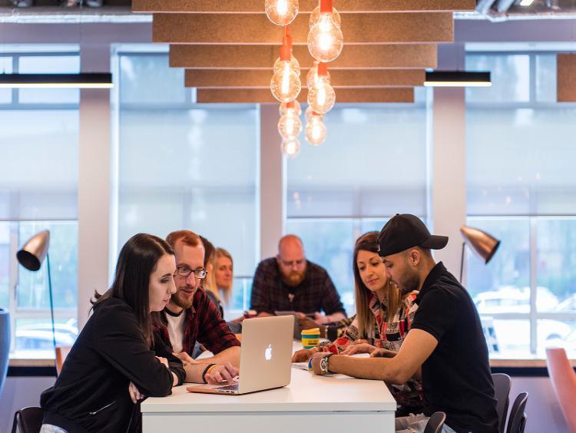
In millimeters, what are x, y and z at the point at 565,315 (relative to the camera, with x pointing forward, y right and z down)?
(9297, 3457, 1229)

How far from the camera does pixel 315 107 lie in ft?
13.5

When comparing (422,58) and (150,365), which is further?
(422,58)

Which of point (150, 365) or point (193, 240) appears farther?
point (193, 240)

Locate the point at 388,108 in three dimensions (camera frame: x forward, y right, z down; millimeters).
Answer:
(9602, 1299, -1388)

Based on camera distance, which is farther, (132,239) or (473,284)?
(473,284)

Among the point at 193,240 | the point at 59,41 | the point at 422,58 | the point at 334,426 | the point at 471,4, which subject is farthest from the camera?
the point at 59,41

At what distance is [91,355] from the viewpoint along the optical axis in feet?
8.27

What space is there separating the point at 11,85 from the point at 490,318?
243 inches

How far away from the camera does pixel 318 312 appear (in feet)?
19.1

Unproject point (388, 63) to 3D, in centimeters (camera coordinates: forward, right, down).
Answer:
(594, 80, -122)

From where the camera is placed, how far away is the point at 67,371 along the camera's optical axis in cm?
253

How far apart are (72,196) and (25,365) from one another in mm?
4548

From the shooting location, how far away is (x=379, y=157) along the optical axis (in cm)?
949

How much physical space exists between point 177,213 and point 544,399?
215 inches

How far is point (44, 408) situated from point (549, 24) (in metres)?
8.25

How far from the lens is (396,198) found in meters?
9.44

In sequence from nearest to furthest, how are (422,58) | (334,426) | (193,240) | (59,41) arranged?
(334,426) → (193,240) → (422,58) → (59,41)

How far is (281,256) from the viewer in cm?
617

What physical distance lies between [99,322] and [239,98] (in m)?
5.10

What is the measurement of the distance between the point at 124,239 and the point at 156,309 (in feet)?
22.7

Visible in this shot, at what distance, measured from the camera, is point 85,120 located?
9.09 meters

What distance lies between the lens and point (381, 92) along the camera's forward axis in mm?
7500
